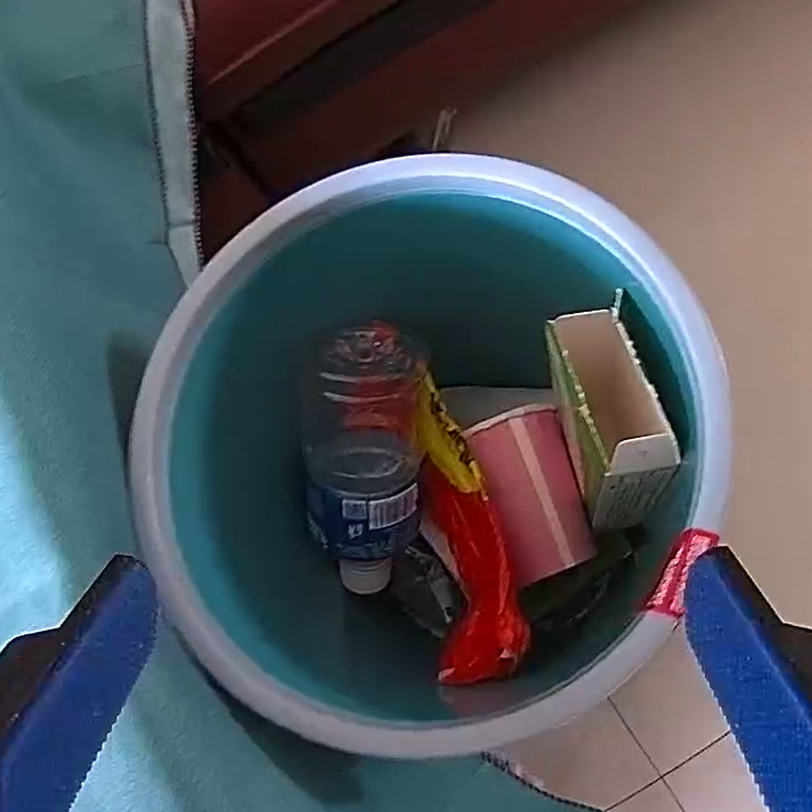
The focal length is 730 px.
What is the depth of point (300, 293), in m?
0.33
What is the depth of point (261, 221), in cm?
30.2
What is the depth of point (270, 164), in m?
0.61
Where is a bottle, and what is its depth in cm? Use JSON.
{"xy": [363, 371], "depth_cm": 36.6}
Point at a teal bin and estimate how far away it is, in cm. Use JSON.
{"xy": [461, 248], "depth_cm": 32.3}
